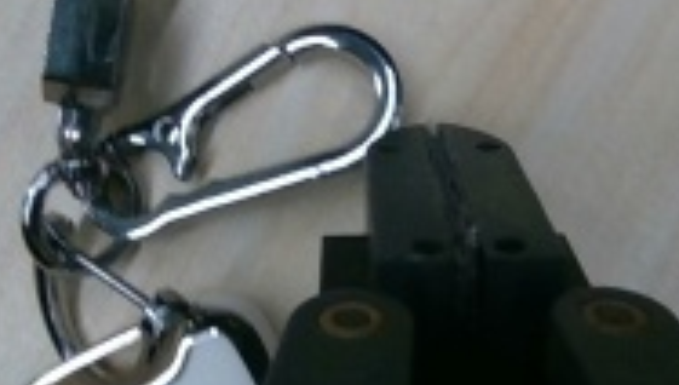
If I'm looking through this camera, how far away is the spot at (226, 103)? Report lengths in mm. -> approx. 112 mm
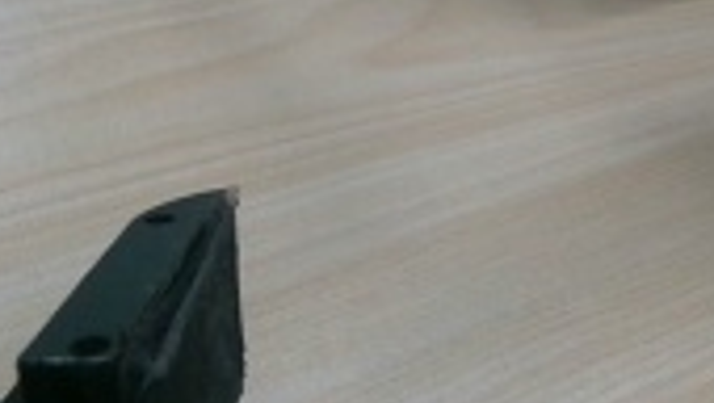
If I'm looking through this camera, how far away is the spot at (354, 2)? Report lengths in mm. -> approx. 246 mm
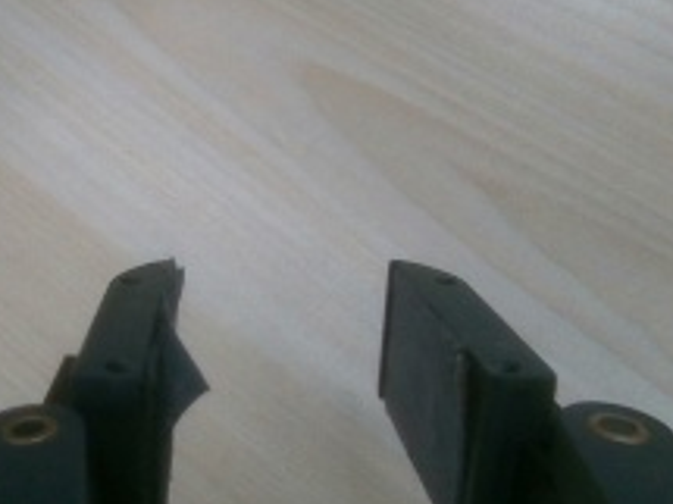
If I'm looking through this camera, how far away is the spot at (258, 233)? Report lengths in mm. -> approx. 159 mm
